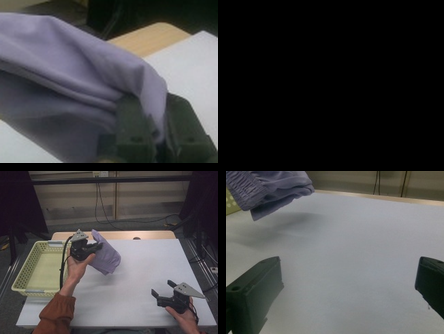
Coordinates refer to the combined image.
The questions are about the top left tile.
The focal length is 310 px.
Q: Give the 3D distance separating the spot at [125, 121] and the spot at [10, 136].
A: The 3D distance between the spot at [125, 121] and the spot at [10, 136] comes to 29.7cm.
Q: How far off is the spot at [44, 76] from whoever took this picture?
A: In camera coordinates, the spot at [44, 76] has a depth of 10.3cm.
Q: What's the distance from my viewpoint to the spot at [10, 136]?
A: The camera sees the spot at [10, 136] at a depth of 35.5cm.
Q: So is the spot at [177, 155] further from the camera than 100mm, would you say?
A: nope
